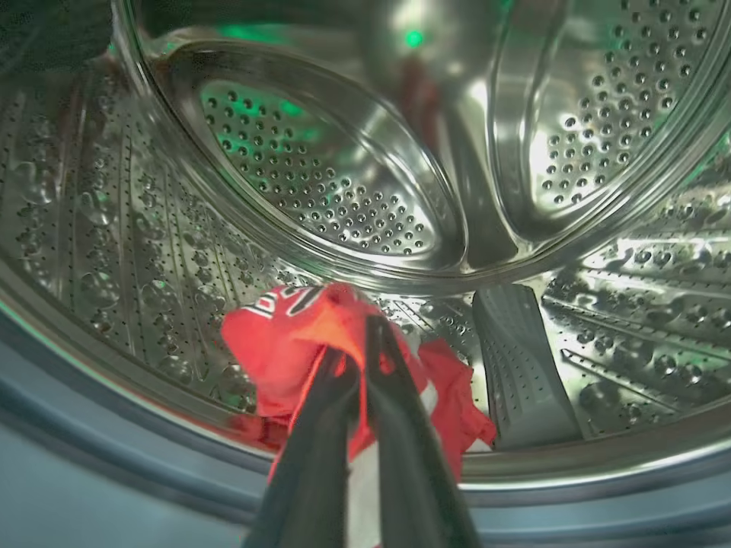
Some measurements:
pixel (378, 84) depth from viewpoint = 35 cm
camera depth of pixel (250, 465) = 18 cm
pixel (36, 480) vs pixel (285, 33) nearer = pixel (36, 480)
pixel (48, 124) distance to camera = 30 cm
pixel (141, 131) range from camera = 36 cm
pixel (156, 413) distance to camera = 19 cm
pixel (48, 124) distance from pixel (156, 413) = 27 cm
